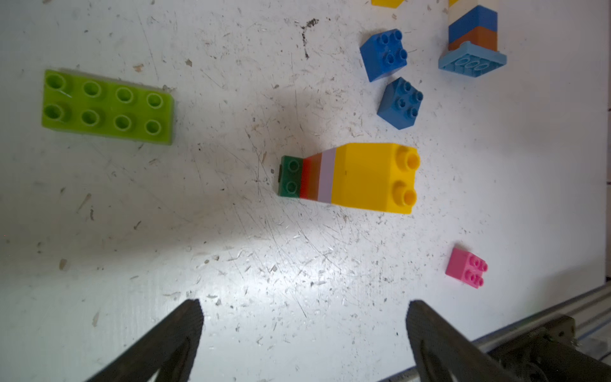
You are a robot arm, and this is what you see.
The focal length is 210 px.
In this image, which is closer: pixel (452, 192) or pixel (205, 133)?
It's pixel (205, 133).
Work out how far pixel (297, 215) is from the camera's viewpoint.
About 7.3 inches from the camera.
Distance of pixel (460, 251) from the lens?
Pixel (460, 251) sits about 9.7 inches away.
